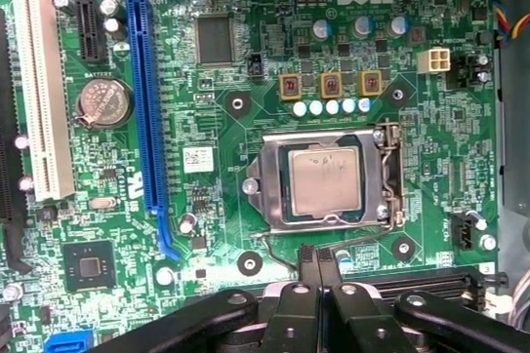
At what distance from the camera does the green motherboard appear? Maybe 18.0 cm.
I need the width of the round coin battery. That'd be about 2.3 cm.
what depth is the cpu at Its depth is about 17.7 cm.
What is the Euclidean distance between the green motherboard at (x=232, y=222) and the cpu at (x=323, y=179)? The distance is about 4.7 cm.
